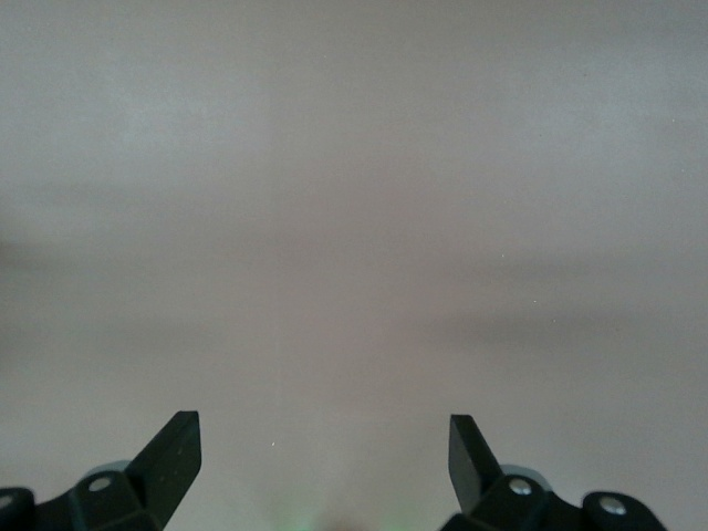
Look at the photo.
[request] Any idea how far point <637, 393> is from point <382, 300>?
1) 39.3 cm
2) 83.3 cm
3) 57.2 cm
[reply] 1
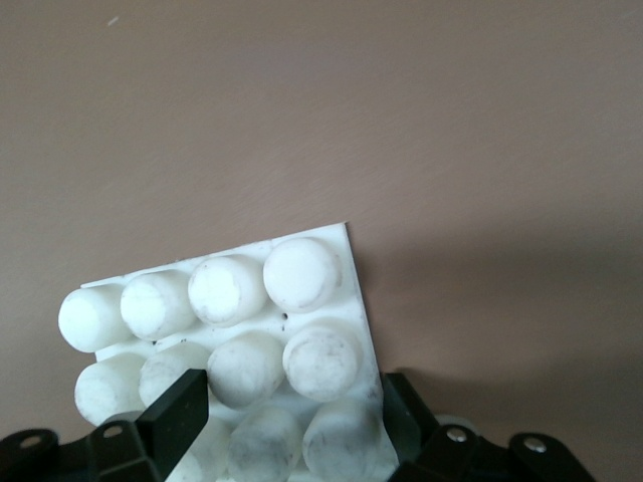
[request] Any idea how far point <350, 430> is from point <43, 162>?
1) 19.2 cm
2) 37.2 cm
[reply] 1
